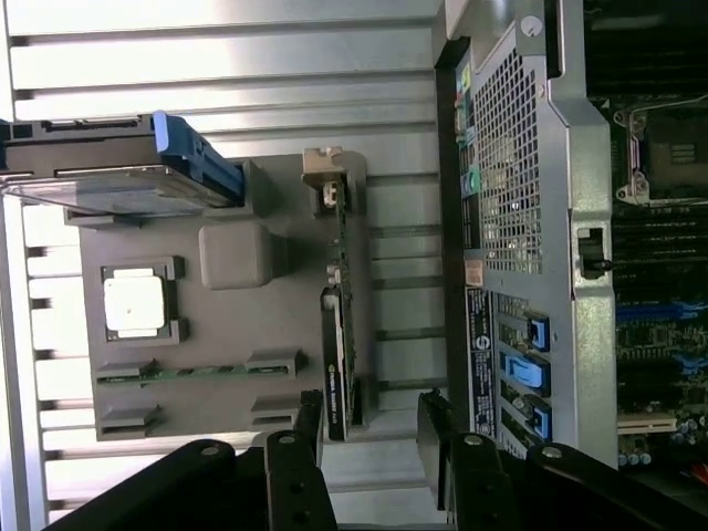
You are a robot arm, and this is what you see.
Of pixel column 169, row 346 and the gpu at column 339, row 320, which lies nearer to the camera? Closer: the gpu at column 339, row 320
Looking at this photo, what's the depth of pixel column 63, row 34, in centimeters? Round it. It's 33 centimeters away.
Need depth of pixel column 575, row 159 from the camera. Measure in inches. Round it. Somewhere near 7 inches.
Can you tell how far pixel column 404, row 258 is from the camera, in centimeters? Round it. About 34 centimeters from the camera.
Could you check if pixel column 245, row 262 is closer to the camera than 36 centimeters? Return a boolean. True
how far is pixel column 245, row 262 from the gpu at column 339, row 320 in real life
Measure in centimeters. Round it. Around 8 centimeters, point to point.
